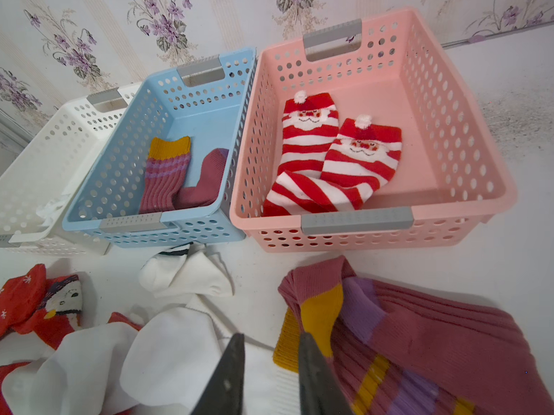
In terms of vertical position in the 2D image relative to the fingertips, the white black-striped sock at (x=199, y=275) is further up.
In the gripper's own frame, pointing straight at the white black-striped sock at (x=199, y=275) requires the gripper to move down.
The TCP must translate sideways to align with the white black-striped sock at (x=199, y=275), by 7.8 cm to the left.
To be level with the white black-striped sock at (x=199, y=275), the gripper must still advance 14.9 cm.
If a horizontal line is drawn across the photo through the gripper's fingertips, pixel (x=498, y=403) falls below it.
